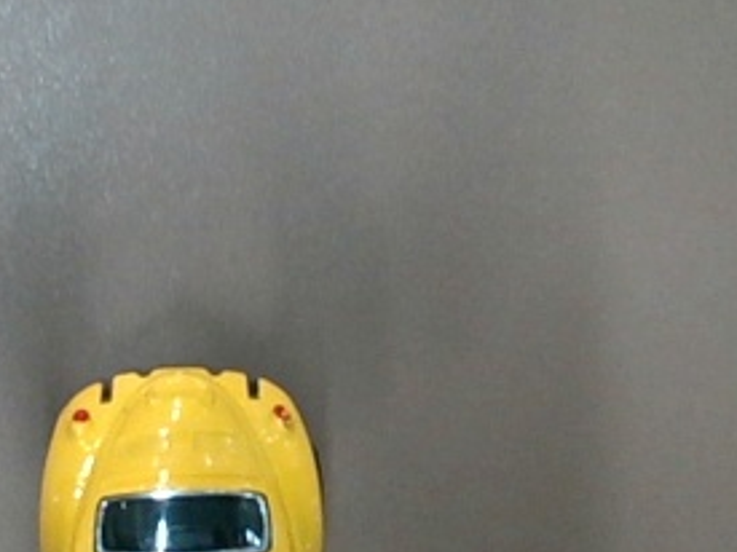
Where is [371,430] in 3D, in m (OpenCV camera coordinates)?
(0.000, 0.029, 0.192)

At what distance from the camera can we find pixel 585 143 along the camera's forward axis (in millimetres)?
198

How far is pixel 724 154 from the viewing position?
0.204 metres

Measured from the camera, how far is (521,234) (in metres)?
0.196

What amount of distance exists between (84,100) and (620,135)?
9.8 centimetres

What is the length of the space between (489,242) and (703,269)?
0.042m

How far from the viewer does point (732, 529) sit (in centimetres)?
20.8

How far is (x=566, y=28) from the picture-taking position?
196 mm

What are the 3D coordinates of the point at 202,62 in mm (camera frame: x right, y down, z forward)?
(-30, -38, 183)

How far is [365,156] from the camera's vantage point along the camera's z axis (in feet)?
0.622

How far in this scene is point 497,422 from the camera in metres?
0.197

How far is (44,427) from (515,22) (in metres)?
0.112

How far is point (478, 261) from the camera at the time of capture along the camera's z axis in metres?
0.195

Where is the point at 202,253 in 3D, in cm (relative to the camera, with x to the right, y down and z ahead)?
(-3.0, -0.4, 18.4)

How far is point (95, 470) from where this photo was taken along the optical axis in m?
0.158

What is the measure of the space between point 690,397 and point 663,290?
0.070ft

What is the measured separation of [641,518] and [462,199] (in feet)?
0.233

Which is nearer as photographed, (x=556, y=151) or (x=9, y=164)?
(x=9, y=164)

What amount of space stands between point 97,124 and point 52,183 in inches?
0.52

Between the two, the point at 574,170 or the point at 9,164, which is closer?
the point at 9,164

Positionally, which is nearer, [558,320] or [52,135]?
[52,135]
